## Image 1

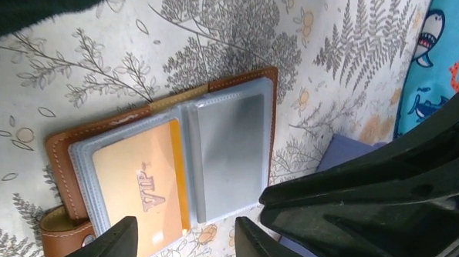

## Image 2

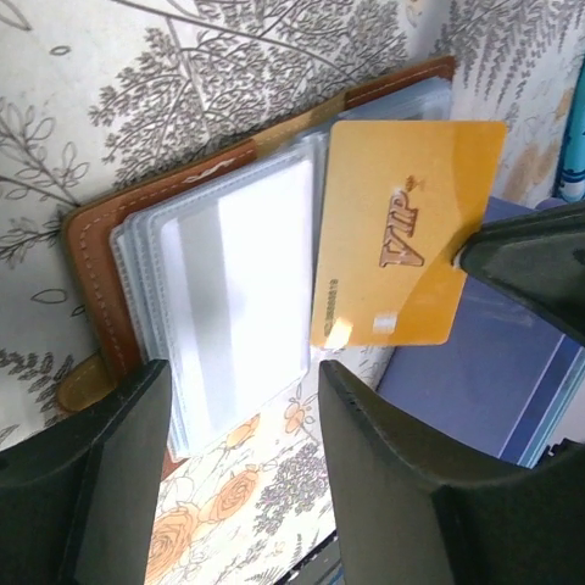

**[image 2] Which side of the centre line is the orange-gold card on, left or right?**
right

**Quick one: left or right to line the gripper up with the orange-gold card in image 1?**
left

